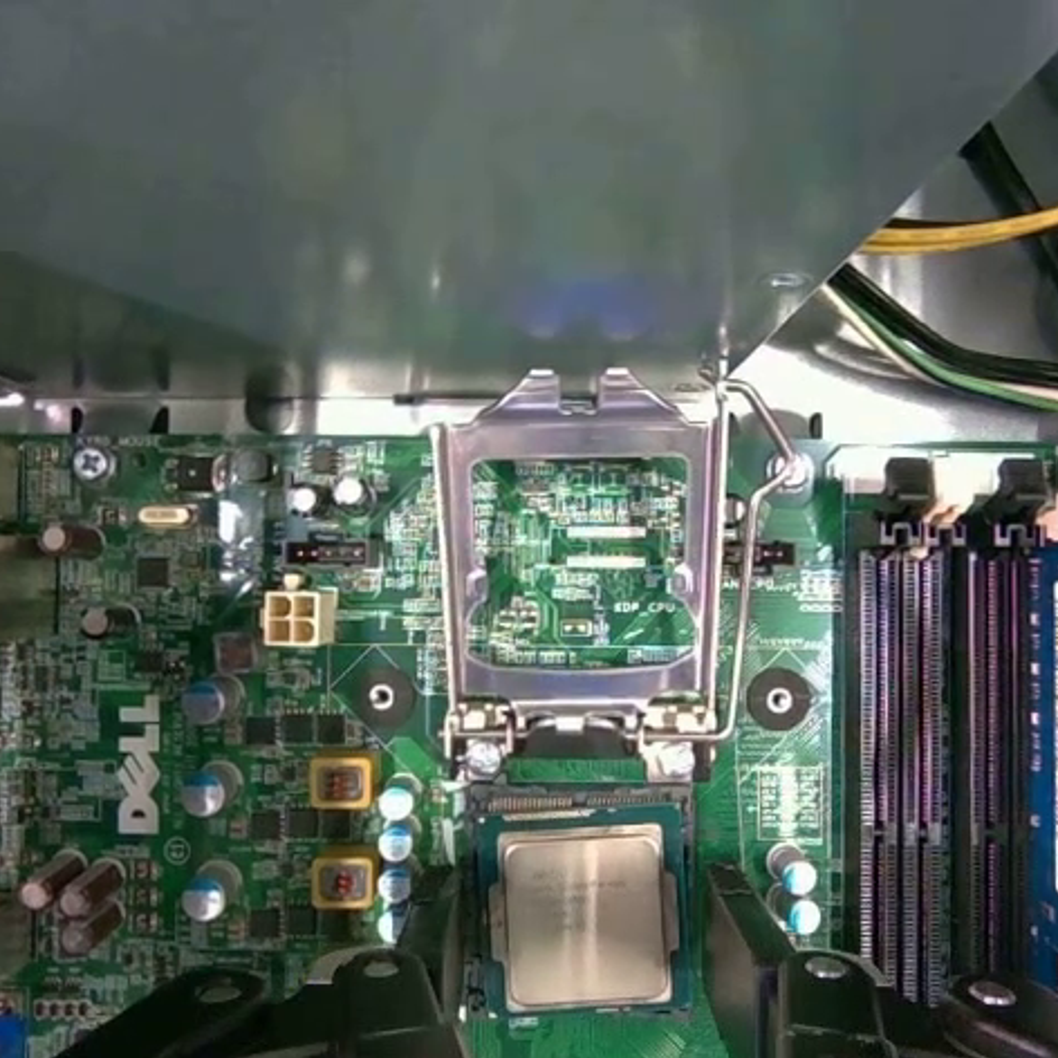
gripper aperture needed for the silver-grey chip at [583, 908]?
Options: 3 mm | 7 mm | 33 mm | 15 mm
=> 33 mm
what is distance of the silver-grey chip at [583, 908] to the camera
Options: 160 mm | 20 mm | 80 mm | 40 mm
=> 160 mm
